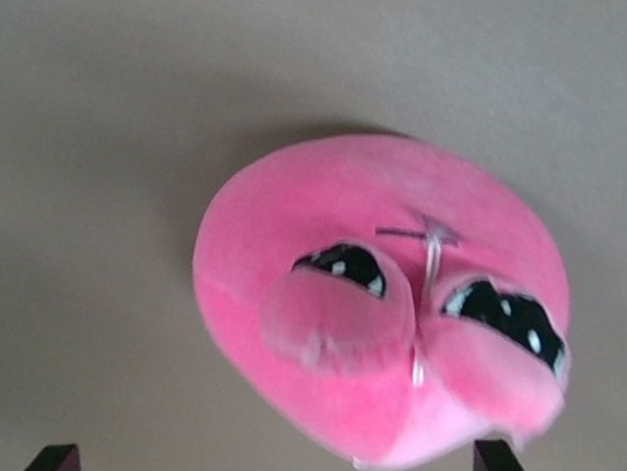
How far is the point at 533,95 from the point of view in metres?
0.363

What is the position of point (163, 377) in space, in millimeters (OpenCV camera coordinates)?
(-94, 89, 421)

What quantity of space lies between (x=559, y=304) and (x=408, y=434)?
105mm

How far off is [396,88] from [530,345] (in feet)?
0.613

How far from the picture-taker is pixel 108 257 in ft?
1.324

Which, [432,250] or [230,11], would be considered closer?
[432,250]

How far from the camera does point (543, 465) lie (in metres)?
0.418

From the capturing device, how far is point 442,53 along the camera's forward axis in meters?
0.360

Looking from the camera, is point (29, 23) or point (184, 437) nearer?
point (29, 23)

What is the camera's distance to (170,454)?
0.434 metres

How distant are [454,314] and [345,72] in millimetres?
186

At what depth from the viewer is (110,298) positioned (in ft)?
1.344

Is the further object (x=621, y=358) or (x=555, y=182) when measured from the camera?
(x=621, y=358)

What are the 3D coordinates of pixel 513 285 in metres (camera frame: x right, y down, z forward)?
(0.075, 0.019, 0.250)

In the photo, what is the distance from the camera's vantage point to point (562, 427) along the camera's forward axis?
1.349 feet

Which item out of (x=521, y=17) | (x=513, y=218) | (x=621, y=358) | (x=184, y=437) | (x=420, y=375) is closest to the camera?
(x=420, y=375)

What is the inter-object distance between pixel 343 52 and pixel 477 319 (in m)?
0.194

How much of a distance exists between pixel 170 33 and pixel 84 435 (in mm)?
261

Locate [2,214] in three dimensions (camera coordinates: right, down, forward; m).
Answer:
(-0.188, -0.013, 0.401)

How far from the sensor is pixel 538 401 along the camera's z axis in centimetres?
22.0

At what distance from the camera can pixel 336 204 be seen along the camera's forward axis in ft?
0.878

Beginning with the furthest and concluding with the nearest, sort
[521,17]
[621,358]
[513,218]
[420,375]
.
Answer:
[621,358], [521,17], [513,218], [420,375]
